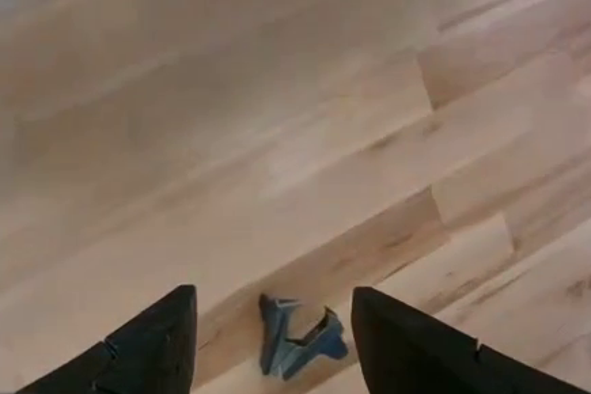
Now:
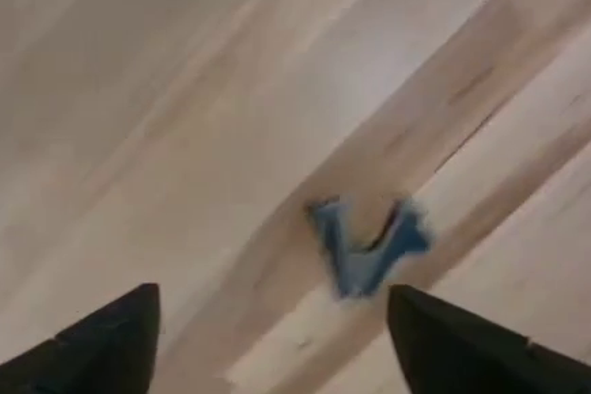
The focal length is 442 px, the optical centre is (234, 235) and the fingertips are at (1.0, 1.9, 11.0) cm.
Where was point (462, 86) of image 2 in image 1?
[390, 241]
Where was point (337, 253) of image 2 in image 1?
[280, 337]
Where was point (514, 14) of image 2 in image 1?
[434, 204]
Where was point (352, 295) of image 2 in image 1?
[273, 374]
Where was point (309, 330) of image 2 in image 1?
out of view
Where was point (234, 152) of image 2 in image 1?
[222, 238]
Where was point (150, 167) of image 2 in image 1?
[151, 229]
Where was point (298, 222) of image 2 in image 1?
[251, 305]
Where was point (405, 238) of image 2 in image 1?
[329, 342]
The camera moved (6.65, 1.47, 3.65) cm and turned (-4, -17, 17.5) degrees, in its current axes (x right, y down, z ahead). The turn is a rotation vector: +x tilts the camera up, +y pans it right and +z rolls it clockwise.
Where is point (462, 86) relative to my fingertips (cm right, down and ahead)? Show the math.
Same point in image 1: (390, 241)
Lens distortion: small
With the camera's turn undone = (390, 241) rotated by (4, 17, -17.5) degrees = (548, 131)
Shift in x = 548 - 462 = 86 px
Pixels from centre = 548 - 234 = 314 px
Depth = (focal length * move right - pixels from centre * move ahead) / shift = (442 * 6.65 - 314 * 3.65) / 86 = (2939.3 - 1146.1) / 86 = 1793.2 / 86 = 20.9 cm
Right of the camera: about 11.0 cm
Down from the camera: about -7.1 cm
From the fingertips = (right, down, depth) - fingertips = (11.0, -7.1, 20.9) - (1.0, 1.9, 11.0) = (10.0, -9.0, 9.9) cm
Between the fingers? no
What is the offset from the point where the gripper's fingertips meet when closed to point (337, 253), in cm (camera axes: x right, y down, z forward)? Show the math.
Same point in image 1: (280, 337)
Lens distortion: small
With the camera's turn undone = (280, 337) rotated by (4, 17, -17.5) degrees = (445, 272)
Shift in x = 445 - 337 = 108 px
Pixels from centre = 445 - 234 = 211 px
Depth = (focal length * move right - pixels from centre * move ahead) / shift = (442 * 6.65 - 211 * 3.65) / 108 = (2939.3 - 770.15) / 108 = 2169.15 / 108 = 20.1 cm
Right of the camera = (x - centre x) * depth / focal length = (337 - 234) * 20.1 / 442 = 4.7 cm
Down from the camera = (y - centre y) * depth / focal length = (253 - 235) * 20.1 / 442 = 0.8 cm
From the fingertips = (right, down, depth) - fingertips = (4.7, 0.8, 20.1) - (1.0, 1.9, 11.0) = (3.7, -1.1, 9.1) cm
Between the fingers? no
